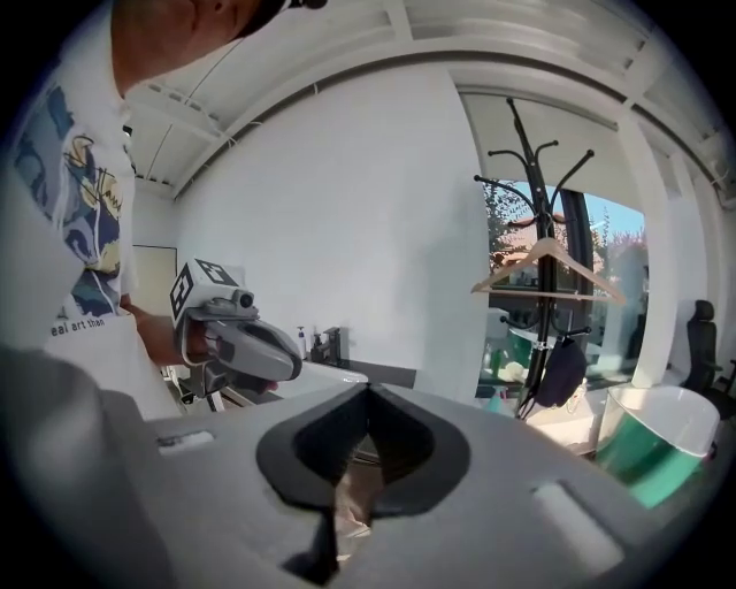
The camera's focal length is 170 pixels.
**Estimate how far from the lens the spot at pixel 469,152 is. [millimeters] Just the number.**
627

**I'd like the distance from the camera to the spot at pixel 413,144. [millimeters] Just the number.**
719

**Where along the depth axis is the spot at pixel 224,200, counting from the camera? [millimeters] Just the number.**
1301

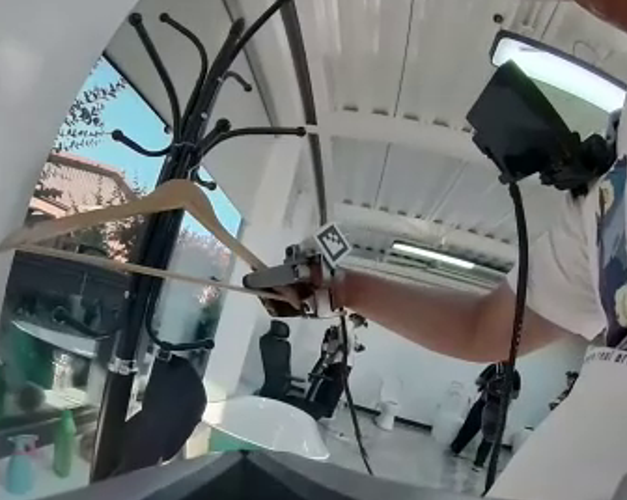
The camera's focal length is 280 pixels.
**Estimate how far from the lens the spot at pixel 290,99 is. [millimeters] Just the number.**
1908

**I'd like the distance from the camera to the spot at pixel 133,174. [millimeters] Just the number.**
1071

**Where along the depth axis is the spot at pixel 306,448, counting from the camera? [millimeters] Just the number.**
1201

